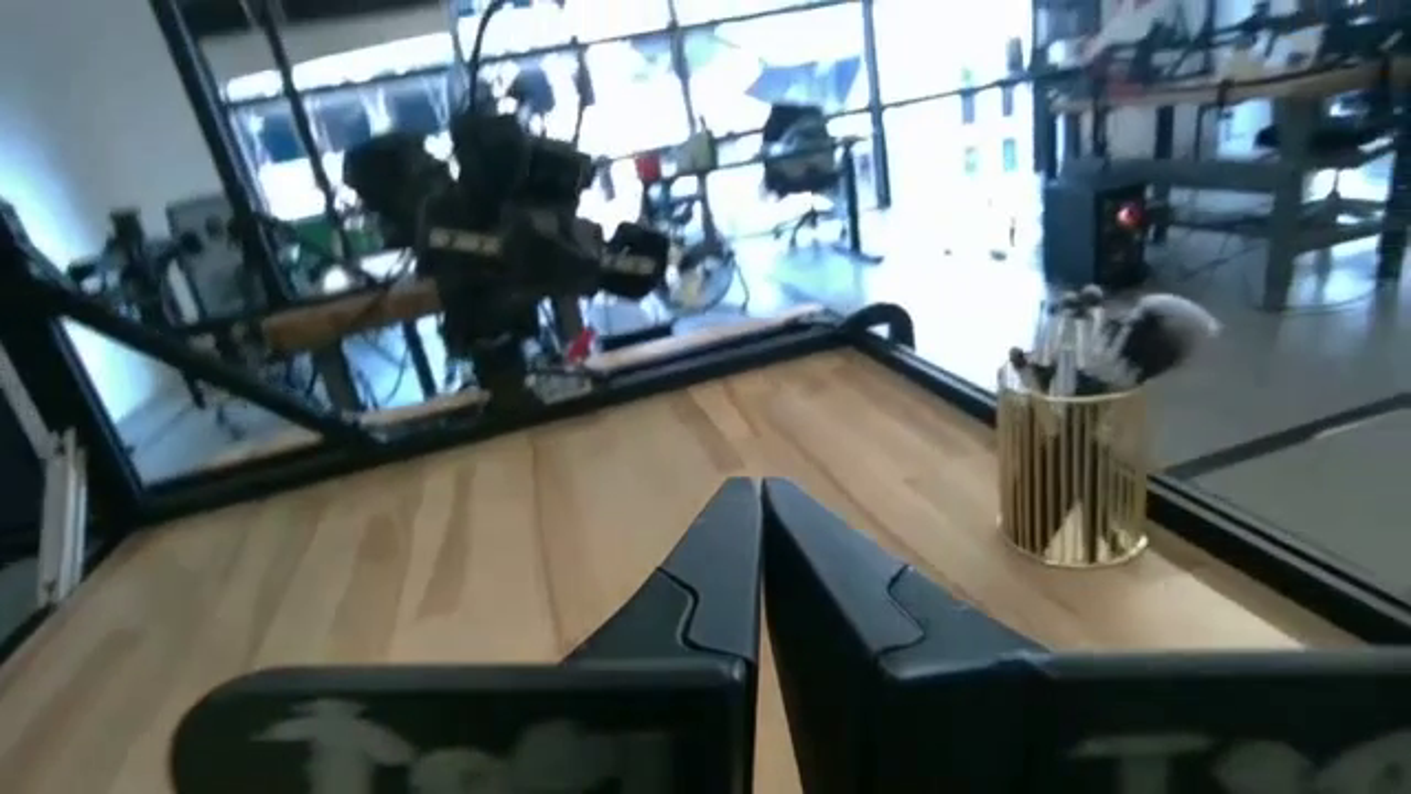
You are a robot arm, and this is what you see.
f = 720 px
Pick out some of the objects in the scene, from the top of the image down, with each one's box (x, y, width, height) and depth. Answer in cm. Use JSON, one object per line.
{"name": "wooden workbench", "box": [1052, 57, 359, 58], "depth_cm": 257.0}
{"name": "black office chair", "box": [1254, 90, 142, 124], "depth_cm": 292.9}
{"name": "black office chair", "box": [763, 104, 81, 143], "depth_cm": 470.8}
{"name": "wooden workbench", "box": [260, 276, 181, 79], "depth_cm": 157.2}
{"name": "makeup brush", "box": [1078, 285, 27, 44], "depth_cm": 41.2}
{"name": "makeup brush", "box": [1049, 291, 34, 106], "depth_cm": 38.8}
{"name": "makeup brush", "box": [1087, 293, 132, 95], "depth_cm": 35.0}
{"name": "wooden workbench", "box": [0, 351, 1349, 443], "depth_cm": 51.3}
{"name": "gold metal cup", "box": [997, 366, 152, 203], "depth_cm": 37.9}

